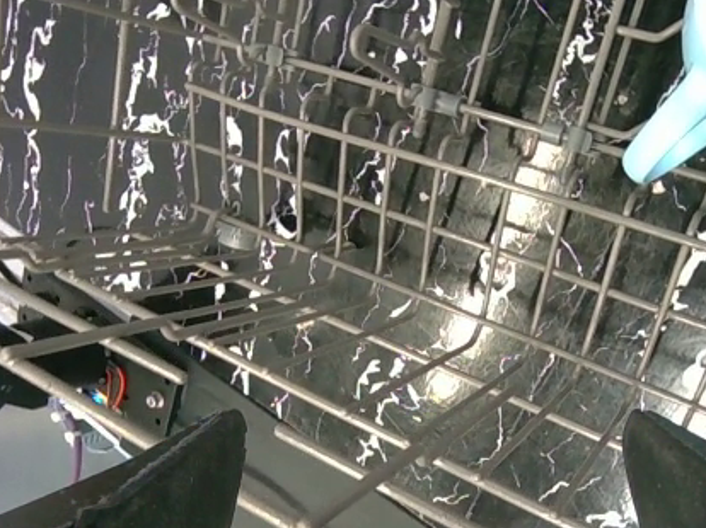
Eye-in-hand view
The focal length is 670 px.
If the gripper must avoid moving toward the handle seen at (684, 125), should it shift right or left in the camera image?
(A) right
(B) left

(B)

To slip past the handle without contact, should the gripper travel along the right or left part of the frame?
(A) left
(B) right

(A)

